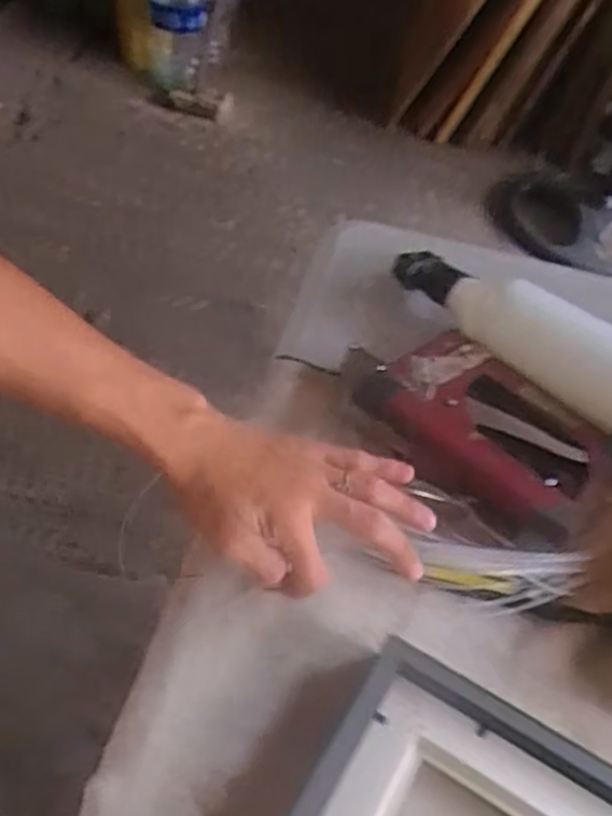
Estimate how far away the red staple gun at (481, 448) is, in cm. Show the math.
Endpoints: (348, 352), (579, 516)
Actual size ≈ 19.8 cm
Size in pixels = √((579 - 348)² + (516 - 352)²) = 283 px
Focal length ≈ 730 px
Depth = focal length × actual size / size in pixels = 730 × 19.8 / 283 = 51.1 cm
